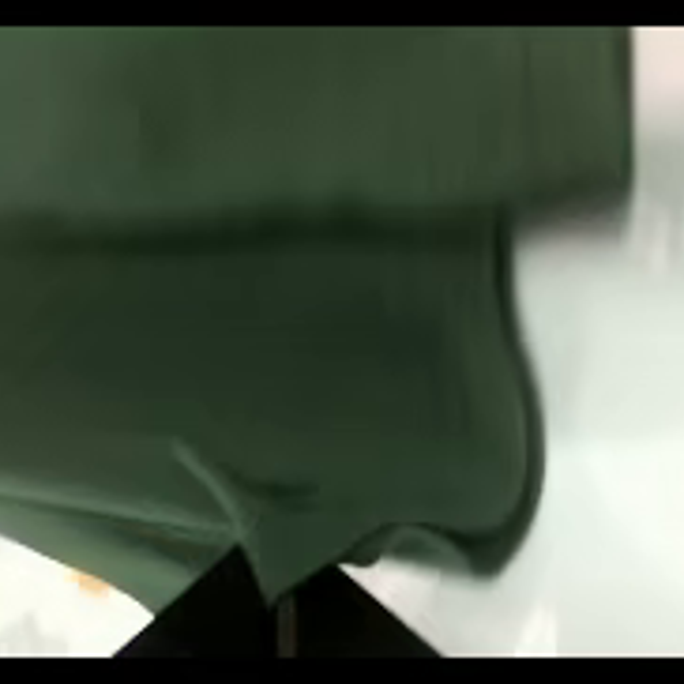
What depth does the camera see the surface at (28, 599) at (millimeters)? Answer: 387 mm.
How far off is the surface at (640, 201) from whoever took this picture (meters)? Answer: 0.180 m.
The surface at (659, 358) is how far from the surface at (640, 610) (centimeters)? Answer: 6.6 cm.
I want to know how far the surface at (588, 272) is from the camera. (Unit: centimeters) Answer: 19.1 cm.
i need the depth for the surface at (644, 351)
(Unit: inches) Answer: 7.3 in.
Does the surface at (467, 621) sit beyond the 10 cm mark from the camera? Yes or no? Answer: Yes.
